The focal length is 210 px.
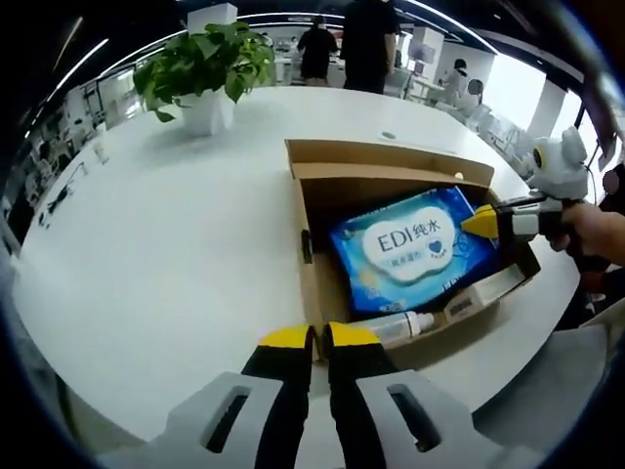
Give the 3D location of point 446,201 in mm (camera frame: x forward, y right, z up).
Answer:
(218, 157, 38)

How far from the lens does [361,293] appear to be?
18.4 cm

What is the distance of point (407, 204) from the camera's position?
0.737ft

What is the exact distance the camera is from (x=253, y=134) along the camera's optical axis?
43.7cm

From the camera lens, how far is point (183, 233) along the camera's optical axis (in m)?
0.24

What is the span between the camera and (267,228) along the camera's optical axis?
26.3 cm

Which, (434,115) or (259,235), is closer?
(259,235)

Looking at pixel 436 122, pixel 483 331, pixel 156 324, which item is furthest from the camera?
pixel 436 122

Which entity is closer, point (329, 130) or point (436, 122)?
point (329, 130)

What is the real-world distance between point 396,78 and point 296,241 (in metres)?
2.73

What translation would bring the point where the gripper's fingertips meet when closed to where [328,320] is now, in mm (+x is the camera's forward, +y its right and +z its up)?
(68, 11, -37)

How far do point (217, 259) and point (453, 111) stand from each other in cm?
314.7

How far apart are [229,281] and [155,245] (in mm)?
138

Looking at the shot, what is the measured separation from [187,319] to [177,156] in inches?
14.98

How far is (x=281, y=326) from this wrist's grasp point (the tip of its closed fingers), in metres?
0.08

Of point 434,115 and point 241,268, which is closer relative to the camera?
point 241,268

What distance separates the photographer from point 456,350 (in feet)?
0.57

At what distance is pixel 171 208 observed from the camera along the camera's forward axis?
10.67 inches

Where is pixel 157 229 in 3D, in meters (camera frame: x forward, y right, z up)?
(0.243, -0.247, 0.006)

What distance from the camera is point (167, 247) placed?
22.7cm

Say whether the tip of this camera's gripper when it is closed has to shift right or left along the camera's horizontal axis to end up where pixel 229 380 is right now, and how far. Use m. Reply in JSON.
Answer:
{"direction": "left", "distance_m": 0.027}

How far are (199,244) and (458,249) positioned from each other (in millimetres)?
312

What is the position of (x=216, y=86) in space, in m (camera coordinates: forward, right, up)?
(0.326, -0.228, 0.322)

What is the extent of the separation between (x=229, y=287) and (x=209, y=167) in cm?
25.7

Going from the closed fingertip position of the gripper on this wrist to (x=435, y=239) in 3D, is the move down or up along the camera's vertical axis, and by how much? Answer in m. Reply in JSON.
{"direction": "up", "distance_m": 0.043}

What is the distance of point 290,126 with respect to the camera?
18.66 inches

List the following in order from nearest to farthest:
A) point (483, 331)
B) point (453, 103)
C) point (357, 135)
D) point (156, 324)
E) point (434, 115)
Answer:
point (156, 324) < point (483, 331) < point (357, 135) < point (434, 115) < point (453, 103)
